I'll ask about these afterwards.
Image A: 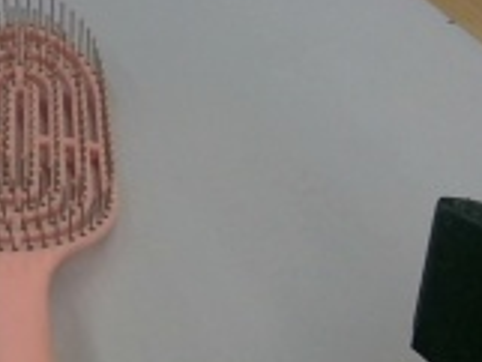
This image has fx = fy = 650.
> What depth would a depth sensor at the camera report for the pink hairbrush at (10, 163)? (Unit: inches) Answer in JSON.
{"answer_in": 9.2}
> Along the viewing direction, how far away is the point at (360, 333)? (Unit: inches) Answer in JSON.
{"answer_in": 9.1}
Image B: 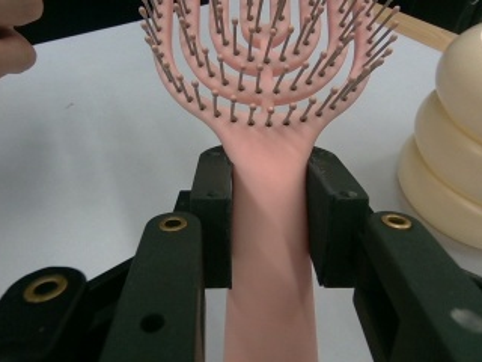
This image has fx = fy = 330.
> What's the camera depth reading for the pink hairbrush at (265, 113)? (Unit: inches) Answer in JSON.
{"answer_in": 3.7}
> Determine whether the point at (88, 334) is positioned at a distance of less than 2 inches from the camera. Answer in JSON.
{"answer": false}
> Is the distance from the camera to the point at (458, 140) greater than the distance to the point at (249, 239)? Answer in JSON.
{"answer": true}
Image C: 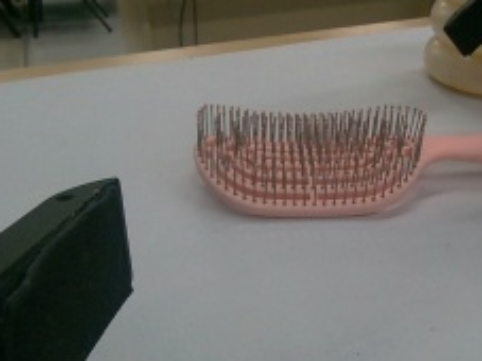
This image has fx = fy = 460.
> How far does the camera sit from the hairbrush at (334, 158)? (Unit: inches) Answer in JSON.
{"answer_in": 9.7}
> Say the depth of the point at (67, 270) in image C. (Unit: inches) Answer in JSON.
{"answer_in": 2.9}
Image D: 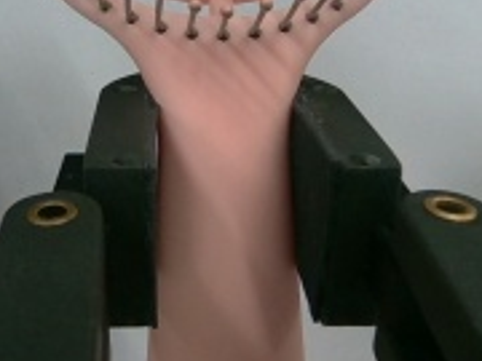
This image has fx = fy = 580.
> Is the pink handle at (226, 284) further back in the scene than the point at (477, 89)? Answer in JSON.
{"answer": false}
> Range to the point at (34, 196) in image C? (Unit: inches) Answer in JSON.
{"answer_in": 10.1}
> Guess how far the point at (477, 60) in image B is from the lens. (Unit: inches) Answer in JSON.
{"answer_in": 5.8}
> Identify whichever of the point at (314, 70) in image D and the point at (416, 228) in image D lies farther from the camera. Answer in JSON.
{"answer": "point at (314, 70) in image D"}
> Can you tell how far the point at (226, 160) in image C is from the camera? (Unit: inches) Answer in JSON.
{"answer_in": 9.6}
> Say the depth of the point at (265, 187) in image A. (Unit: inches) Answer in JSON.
{"answer_in": 10.5}
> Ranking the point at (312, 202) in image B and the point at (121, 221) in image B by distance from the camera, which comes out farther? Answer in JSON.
{"answer": "point at (121, 221) in image B"}
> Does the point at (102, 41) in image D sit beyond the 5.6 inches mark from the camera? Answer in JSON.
{"answer": true}
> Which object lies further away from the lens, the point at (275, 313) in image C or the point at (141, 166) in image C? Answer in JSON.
{"answer": "point at (141, 166) in image C"}
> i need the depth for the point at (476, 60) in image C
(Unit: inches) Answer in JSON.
{"answer_in": 13.2}
